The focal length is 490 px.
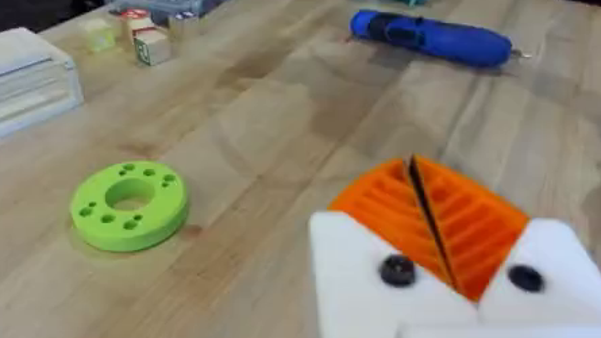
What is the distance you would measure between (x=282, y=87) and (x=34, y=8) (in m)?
2.883

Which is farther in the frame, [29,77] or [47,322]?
[29,77]

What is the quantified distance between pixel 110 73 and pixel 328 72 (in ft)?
0.855

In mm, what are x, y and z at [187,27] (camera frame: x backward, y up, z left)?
(-639, 186, 149)

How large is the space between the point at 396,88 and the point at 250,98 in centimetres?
17.1

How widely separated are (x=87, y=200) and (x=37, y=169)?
3.59 inches

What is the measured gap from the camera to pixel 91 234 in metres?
0.356

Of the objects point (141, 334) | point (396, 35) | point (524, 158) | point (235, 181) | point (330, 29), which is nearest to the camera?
point (141, 334)

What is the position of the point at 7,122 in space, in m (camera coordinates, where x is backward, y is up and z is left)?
(-0.470, 0.045, 0.285)

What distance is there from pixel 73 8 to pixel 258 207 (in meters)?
2.683

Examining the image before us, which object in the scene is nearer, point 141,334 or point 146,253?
point 141,334

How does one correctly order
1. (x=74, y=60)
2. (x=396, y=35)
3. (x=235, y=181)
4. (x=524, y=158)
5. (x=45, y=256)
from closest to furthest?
1. (x=45, y=256)
2. (x=235, y=181)
3. (x=524, y=158)
4. (x=74, y=60)
5. (x=396, y=35)

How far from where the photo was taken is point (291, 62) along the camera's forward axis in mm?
613

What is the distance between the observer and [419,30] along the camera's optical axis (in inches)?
24.59

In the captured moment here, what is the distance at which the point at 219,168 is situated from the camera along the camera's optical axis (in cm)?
44.8

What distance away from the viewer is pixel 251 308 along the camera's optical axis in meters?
0.336

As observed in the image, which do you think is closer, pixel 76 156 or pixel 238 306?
pixel 238 306

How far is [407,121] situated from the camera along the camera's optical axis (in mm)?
524

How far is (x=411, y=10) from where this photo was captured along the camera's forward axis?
770mm

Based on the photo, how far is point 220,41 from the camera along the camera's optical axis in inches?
25.68

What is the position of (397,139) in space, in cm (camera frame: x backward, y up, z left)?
(-49.5, 2.9, -9.8)

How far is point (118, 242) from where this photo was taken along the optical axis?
1.172ft

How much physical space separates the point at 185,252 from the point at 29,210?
0.456ft
